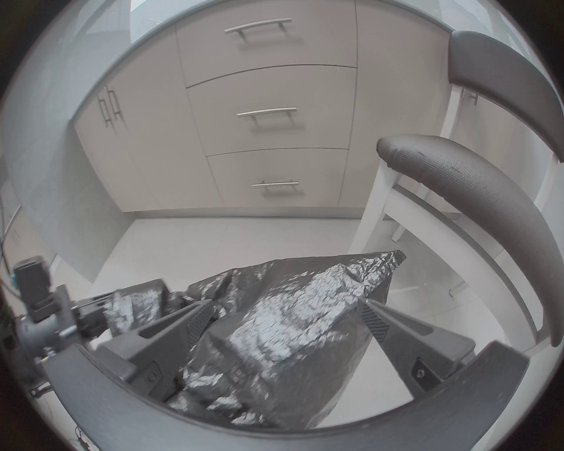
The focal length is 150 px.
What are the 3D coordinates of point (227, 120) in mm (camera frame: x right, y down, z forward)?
(-156, -297, 362)

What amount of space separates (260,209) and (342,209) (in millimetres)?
361

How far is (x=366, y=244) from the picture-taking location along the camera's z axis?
245mm

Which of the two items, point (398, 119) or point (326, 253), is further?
point (326, 253)

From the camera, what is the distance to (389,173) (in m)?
0.156

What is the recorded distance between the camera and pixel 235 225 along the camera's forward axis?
2.257 ft

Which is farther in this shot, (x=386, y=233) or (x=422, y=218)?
(x=386, y=233)

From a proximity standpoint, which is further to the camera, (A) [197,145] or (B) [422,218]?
(A) [197,145]

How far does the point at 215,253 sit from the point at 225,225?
0.157 metres

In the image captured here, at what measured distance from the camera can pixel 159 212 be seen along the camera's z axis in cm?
75.3

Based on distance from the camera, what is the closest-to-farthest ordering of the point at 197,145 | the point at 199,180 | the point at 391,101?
the point at 391,101 → the point at 197,145 → the point at 199,180

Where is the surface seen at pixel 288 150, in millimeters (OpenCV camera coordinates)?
(16, -223, 421)

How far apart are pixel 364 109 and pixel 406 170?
32.4 centimetres

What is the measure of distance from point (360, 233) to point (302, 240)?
14.43 inches

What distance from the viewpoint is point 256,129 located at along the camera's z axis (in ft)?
1.251

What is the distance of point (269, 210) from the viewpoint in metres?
0.682

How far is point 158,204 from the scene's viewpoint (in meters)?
0.619

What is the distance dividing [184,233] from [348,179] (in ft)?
2.473

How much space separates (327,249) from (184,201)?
25.19 inches

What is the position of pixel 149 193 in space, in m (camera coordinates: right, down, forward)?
(-0.635, -0.153, 0.569)

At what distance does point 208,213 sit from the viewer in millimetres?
724

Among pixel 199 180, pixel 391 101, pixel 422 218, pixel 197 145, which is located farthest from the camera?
pixel 199 180

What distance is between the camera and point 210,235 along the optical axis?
655 mm
